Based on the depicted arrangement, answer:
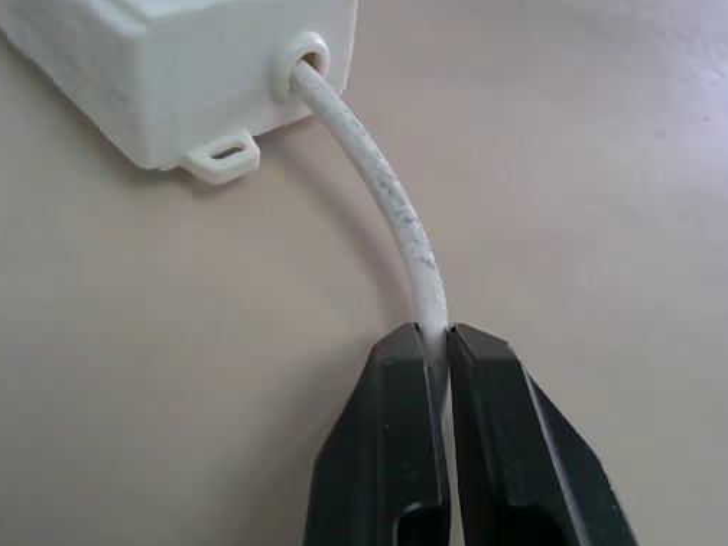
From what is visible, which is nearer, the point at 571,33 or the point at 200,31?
the point at 200,31

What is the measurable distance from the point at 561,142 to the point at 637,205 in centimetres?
3.0

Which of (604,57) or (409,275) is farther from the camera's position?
(604,57)

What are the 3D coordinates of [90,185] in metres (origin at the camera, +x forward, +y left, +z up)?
(0.121, 0.057, 0.018)

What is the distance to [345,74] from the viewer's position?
0.457 ft

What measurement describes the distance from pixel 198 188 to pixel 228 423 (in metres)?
0.057

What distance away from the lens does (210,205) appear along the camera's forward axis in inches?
4.88

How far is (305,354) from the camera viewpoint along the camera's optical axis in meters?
0.104

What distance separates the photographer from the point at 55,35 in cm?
11.8

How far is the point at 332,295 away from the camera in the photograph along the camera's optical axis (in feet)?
0.376

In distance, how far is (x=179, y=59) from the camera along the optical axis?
0.107 metres

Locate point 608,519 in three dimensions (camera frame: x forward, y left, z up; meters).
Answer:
(0.060, -0.026, -0.027)

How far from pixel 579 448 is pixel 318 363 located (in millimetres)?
50

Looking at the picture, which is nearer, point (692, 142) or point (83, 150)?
point (83, 150)

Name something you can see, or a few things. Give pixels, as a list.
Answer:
- round white cord (399, 224)

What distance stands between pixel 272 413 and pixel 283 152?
6.9 centimetres

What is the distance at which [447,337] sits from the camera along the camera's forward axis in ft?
0.317

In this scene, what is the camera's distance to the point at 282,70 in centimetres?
12.4
